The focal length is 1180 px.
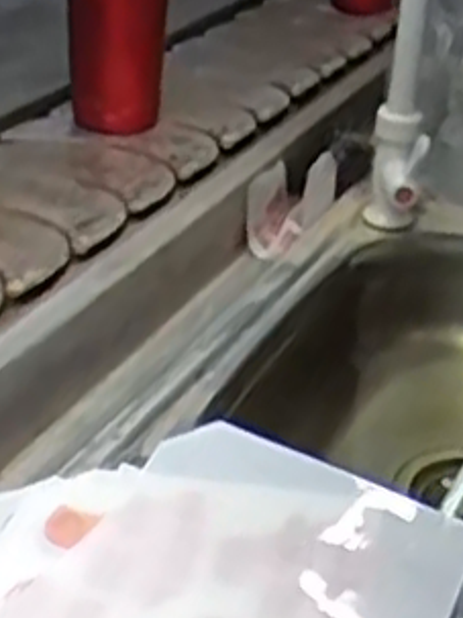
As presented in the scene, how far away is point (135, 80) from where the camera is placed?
3.404ft

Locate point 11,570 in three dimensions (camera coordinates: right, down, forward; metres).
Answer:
(-0.103, 0.123, 0.554)

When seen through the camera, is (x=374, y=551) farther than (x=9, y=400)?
No

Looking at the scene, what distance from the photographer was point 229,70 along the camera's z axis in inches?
46.47

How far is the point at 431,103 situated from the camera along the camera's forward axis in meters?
1.133

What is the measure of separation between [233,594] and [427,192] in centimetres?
53.8

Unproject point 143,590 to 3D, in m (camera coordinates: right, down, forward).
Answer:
(-0.041, 0.132, 0.549)

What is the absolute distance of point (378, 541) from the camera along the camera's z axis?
0.553 metres

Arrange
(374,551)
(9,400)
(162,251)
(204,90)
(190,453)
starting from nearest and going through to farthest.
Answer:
(374,551) → (190,453) → (9,400) → (162,251) → (204,90)

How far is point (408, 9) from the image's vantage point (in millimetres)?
854

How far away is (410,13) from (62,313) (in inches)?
13.53

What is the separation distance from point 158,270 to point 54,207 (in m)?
0.152

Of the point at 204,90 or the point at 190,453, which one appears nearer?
the point at 190,453

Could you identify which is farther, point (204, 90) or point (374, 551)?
point (204, 90)

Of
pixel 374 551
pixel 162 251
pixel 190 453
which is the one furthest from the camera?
pixel 162 251

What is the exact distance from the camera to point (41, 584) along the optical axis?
54.9cm

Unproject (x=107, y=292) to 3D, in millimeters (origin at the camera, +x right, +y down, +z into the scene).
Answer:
(-77, -10, 739)

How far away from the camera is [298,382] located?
105.2 centimetres

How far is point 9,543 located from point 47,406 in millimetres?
192

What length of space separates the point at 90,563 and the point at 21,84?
1.943 feet

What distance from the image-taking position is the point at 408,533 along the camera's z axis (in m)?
0.554

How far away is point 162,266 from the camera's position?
78.8cm

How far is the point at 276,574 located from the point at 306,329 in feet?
1.606
